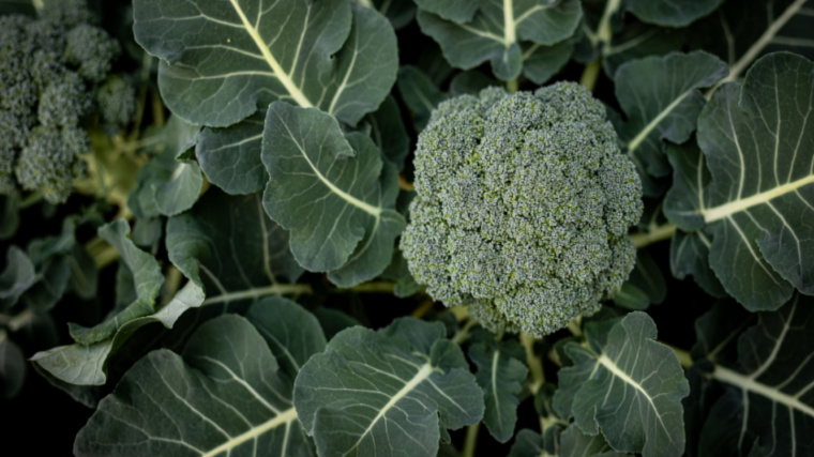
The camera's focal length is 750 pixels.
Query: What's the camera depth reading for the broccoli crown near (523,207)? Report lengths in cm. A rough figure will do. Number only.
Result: 45
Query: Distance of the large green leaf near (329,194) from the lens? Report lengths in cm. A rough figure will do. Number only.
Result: 48
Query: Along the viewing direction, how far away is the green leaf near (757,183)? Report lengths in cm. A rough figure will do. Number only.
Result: 48
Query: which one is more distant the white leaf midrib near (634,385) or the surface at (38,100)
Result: surface at (38,100)
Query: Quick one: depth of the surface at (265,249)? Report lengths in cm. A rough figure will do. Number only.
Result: 53
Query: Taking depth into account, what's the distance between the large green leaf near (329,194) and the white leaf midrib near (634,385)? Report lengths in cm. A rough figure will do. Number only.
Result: 22
